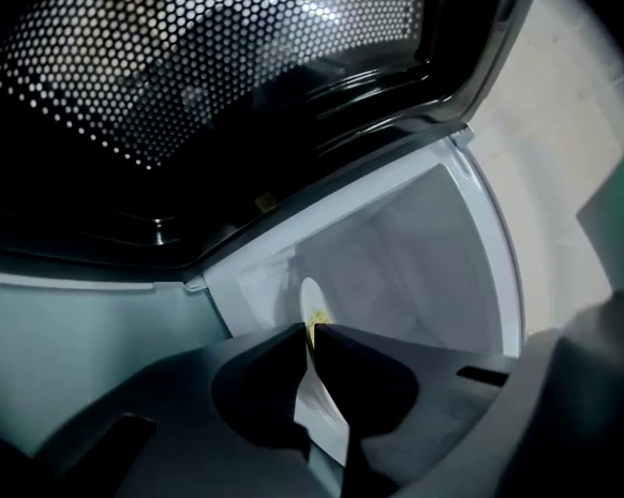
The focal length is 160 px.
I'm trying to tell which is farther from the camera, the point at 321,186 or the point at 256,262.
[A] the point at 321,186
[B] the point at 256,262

B

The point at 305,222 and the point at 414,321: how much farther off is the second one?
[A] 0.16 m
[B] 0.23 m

B

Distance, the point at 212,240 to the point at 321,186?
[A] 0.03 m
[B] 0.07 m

B

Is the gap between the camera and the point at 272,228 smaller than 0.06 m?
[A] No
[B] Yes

A

